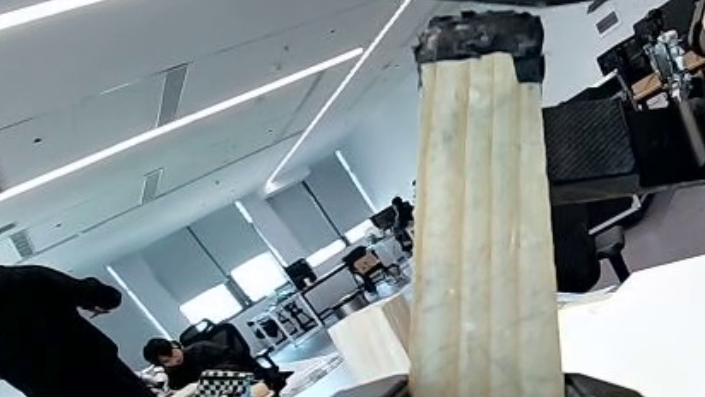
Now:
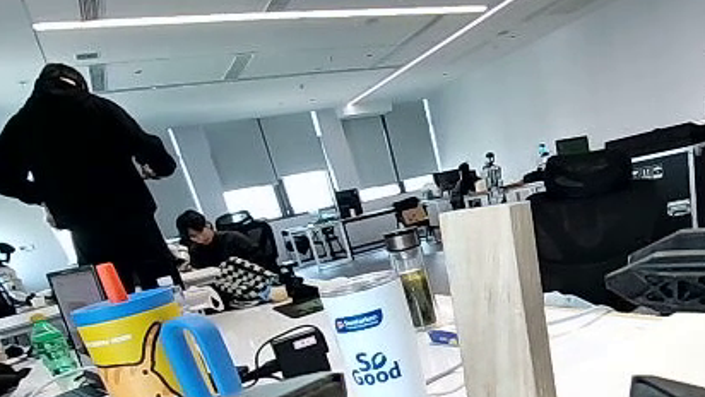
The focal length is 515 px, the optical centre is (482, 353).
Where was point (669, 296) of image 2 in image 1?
moved
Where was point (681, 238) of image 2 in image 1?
moved
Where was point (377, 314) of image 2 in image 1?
hidden
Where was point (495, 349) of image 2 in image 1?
moved
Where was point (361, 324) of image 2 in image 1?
out of view
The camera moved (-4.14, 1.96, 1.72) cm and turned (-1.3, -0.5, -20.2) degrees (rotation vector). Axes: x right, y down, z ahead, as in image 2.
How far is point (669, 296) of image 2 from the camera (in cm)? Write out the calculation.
Same point in image 1: it moved, so can't triangulate
Depth by eye ≈ 25.1 cm
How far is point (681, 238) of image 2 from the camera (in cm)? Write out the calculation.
Same point in image 1: it moved, so can't triangulate
Depth by eye ≈ 25.4 cm
